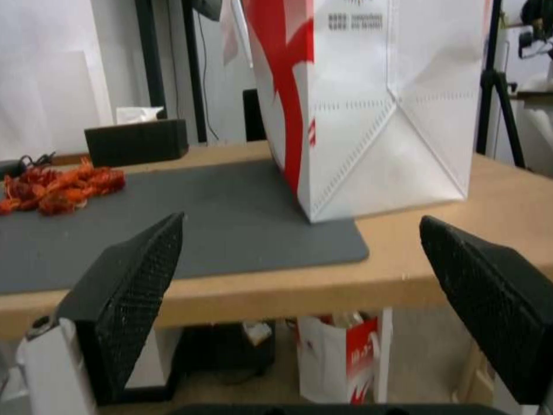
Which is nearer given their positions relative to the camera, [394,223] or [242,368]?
[394,223]

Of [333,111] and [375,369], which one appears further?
[375,369]

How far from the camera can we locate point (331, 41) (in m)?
0.29

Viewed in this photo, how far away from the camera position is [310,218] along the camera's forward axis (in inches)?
12.75

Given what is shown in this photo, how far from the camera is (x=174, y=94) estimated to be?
1.18 meters

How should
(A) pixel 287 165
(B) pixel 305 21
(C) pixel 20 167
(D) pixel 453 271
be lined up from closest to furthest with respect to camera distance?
(D) pixel 453 271, (B) pixel 305 21, (A) pixel 287 165, (C) pixel 20 167

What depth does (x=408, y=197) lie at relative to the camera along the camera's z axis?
335mm

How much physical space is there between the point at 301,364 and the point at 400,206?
2.810 ft

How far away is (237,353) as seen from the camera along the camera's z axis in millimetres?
1212

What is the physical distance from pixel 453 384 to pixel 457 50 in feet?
3.65

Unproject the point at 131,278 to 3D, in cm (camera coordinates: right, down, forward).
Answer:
(-4.0, 1.5, 7.9)

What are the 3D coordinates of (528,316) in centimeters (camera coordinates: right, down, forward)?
(6.3, 2.0, 7.0)

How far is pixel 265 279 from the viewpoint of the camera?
24.6 cm

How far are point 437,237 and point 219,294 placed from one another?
17.3 cm

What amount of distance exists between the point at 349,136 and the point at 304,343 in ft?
2.77

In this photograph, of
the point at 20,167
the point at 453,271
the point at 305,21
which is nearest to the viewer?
the point at 453,271

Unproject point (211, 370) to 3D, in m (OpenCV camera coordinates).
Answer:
(-0.275, 0.520, 1.200)

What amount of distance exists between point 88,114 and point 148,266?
0.92 m

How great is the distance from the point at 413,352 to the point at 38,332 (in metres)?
1.39

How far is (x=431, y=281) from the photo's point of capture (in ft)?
0.74

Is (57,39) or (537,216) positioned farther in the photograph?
(57,39)

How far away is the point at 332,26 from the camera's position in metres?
0.28

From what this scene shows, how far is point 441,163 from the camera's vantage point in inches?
13.06
